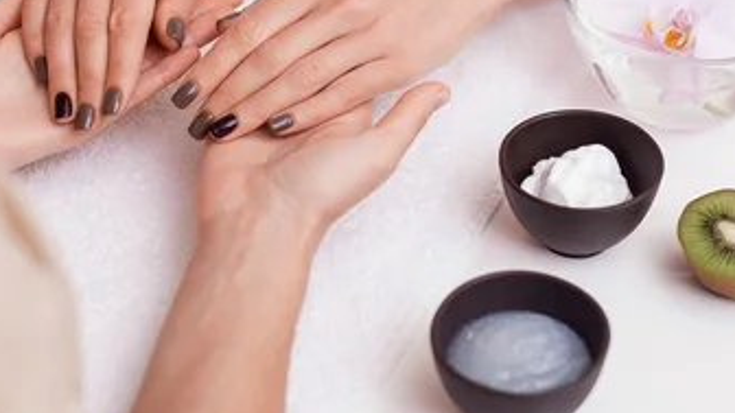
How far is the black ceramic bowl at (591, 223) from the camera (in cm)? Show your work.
Endpoints: (499, 170), (663, 170)
Physical span ~ 9.3 cm
Span in the image = 663 - 499 = 164 px
Focal length ~ 1410 px
Depth = focal length * physical span / span in the image = 1410 * 9.3 / 164 = 80.0 cm
